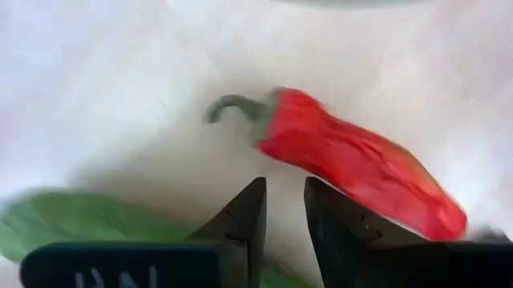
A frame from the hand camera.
Question: I'm trying to aim at the cucumber @ (72, 220) — tell me the sideways and up/down shift.
Answer: left: 0.090 m, down: 0.012 m

Question: I'm trying to aim at the long red pepper @ (352, 160) — tell me the sideways and up/down shift.
Answer: right: 0.036 m, up: 0.005 m

Question: What forward distance along the approach axis separates the fingertips from the long red pepper @ (352, 160)?
Answer: roughly 0.021 m

Question: What depth would a depth sensor at the camera report for the cucumber @ (72, 220)?
Answer: roughly 0.111 m

